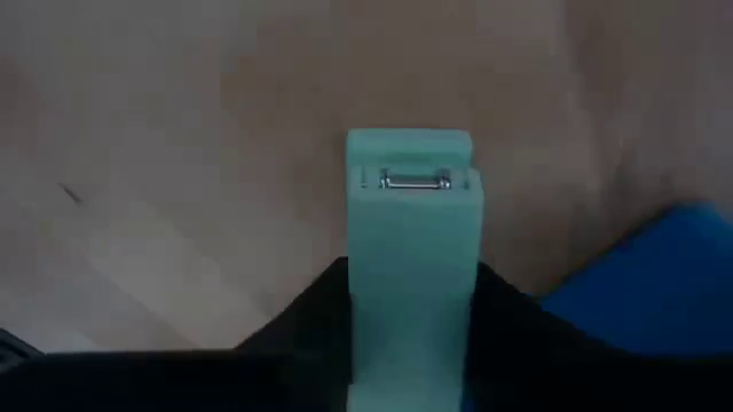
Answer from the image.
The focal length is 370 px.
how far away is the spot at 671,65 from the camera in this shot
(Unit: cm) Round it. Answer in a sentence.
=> From the lens, the spot at 671,65 is about 9 cm away.
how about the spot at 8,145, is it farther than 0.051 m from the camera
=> Yep.
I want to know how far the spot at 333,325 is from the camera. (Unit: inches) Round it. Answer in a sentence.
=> Looking through the camera, the spot at 333,325 is about 3 in away.
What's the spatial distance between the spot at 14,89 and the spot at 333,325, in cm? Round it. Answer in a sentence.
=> The vector from the spot at 14,89 to the spot at 333,325 has a length of 11 cm.
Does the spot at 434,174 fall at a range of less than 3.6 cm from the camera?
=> Nope.
